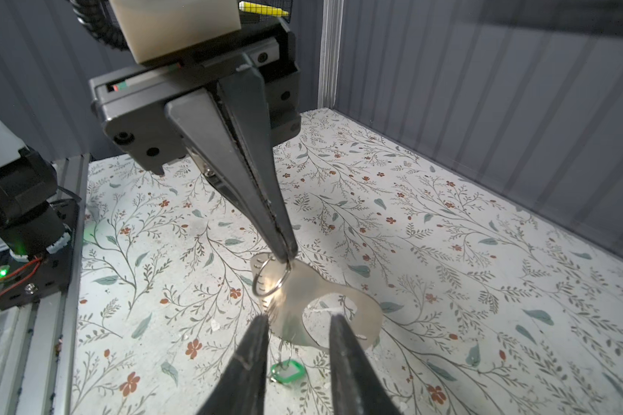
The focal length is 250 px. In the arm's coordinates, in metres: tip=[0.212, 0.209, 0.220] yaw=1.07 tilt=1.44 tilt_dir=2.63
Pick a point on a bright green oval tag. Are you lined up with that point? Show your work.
Bright green oval tag: pixel (287, 370)
Spot straight below the gripper: below the picture
Offset right in the picture ~ -0.003 m
Offset up in the picture ~ 0.070 m
Picture right, in the arm's axes = (cos(yaw), sin(yaw)) = (cos(1.07), sin(1.07)) = (0.480, 0.877)
Picture up, in the arm's axes = (-sin(yaw), cos(yaw)) = (-0.877, 0.480)
Move = offset right * picture right + offset up * picture up = -0.003 * (0.480, 0.877) + 0.070 * (-0.877, 0.480) = (-0.063, 0.031) m
Target = tip + move = (0.212, 0.209) + (-0.063, 0.031) = (0.149, 0.240) m
Length of the move = sqrt((-0.063)**2 + 0.031**2) = 0.070 m
Lined up (within 0.02 m)? 0.070 >= 0.02, so no
